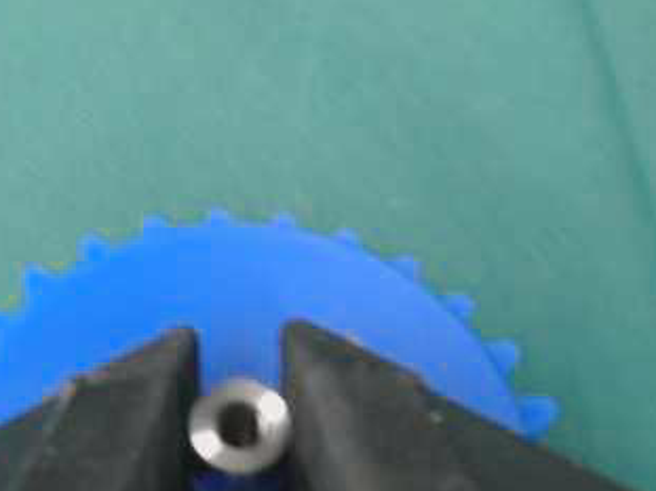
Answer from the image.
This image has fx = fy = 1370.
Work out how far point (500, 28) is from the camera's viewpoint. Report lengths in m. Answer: The camera is 0.223 m from point (500, 28).
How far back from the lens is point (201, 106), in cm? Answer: Depth: 21.0 cm.
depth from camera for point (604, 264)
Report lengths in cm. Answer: I'd say 20.5 cm.
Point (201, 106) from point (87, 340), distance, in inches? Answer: approx 1.9 in
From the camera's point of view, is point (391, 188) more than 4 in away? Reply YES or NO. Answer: YES
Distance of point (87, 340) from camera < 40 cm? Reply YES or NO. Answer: YES
